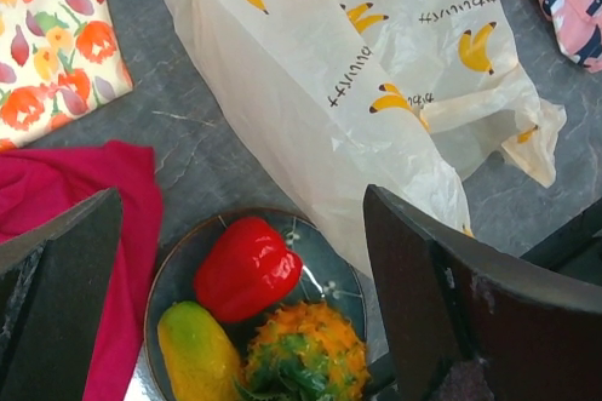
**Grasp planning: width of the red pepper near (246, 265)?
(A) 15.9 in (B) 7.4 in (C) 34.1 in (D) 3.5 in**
(D)

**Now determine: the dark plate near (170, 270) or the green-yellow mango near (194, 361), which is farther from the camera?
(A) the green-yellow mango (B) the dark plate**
(B)

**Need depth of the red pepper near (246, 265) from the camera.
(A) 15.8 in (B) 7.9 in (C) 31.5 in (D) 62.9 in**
(A)

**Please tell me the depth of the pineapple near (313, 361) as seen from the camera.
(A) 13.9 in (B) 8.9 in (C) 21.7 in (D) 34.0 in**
(A)

